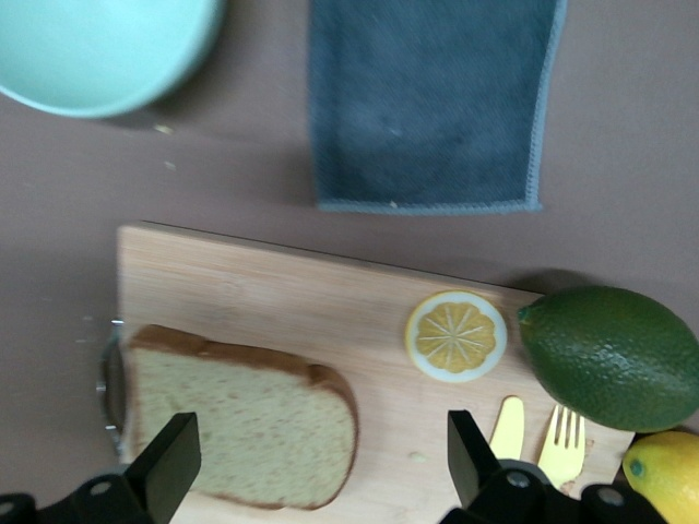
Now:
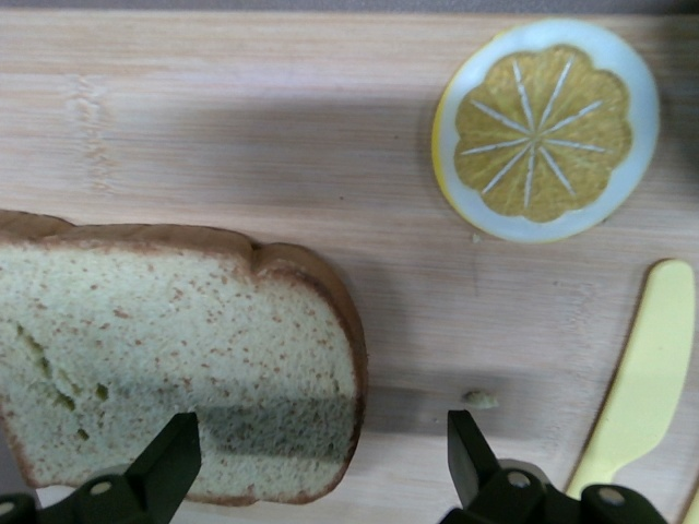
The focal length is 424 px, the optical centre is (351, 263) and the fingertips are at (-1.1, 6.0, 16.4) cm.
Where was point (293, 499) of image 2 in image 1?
[306, 507]
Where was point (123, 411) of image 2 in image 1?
[217, 448]
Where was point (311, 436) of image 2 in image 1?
[324, 470]
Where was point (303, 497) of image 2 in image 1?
[312, 506]
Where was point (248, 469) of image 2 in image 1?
[283, 487]
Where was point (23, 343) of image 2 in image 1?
[167, 404]
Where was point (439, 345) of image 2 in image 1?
[398, 425]
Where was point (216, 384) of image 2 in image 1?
[276, 438]
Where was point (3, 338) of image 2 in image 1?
[157, 401]
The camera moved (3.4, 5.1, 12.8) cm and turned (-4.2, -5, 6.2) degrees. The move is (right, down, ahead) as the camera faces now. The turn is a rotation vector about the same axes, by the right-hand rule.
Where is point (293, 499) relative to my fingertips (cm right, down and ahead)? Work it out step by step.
In image 1: (306, 507)
Lens distortion: small
With the camera's turn undone = (306, 507) rotated by (4.2, 5, -6.2) degrees = (368, 468)
Disparity in x = 368 - 293 = 75 px
Pixels from centre = 368 - 351 = 17 px
Depth = (focal length × move right - pixels from centre × move ahead) / disparity = (424 × 3.4 - 17 × 12.8) / 75 = (1441.6 - 217.6) / 75 = 1224 / 75 = 16.3 cm
Right of the camera = (x - centre x) × depth / focal length = (293 - 351) × 16.3 / 424 = -2.2 cm
Down from the camera = (y - centre y) × depth / focal length = (499 - 263) × 16.3 / 424 = 9.1 cm
From the fingertips = (right, down, depth) - fingertips = (-2.2, 9.1, 16.3) - (-1.1, 6.0, 16.4) = (-1.1, 3.1, -0.1) cm
If I closed now, would that point be between the fingertips? no
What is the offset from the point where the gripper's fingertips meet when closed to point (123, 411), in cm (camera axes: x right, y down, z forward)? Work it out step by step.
In image 1: (217, 448)
Lens distortion: small
With the camera's turn undone = (217, 448) rotated by (4.2, 5, -6.2) degrees = (278, 419)
Disparity in x = 278 - 123 = 155 px
Pixels from centre = 278 - 351 = -73 px
Depth = (focal length × move right - pixels from centre × move ahead) / disparity = (424 × 3.4 - (-73) × 12.8) / 155 = (1441.6 - (-934.4)) / 155 = 2376 / 155 = 15.3 cm
Right of the camera = (x - centre x) × depth / focal length = (123 - 351) × 15.3 / 424 = -8.2 cm
Down from the camera = (y - centre y) × depth / focal length = (411 - 263) × 15.3 / 424 = 5.3 cm
From the fingertips = (right, down, depth) - fingertips = (-8.2, 5.3, 15.3) - (-1.1, 6.0, 16.4) = (-7.1, -0.7, -1.1) cm
If I closed now, would that point be between the fingertips? no
